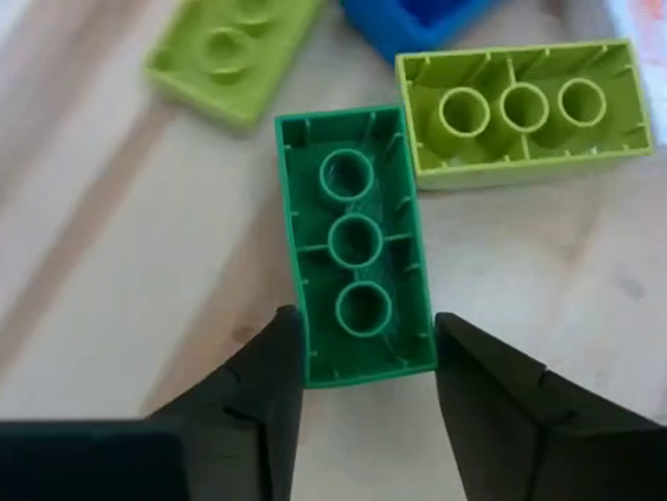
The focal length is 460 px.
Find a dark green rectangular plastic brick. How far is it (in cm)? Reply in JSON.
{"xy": [345, 157], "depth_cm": 10.6}
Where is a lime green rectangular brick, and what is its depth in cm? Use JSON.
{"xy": [524, 112], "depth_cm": 11.3}
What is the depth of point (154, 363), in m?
0.121
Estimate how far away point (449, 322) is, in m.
0.098
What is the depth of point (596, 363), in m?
0.131
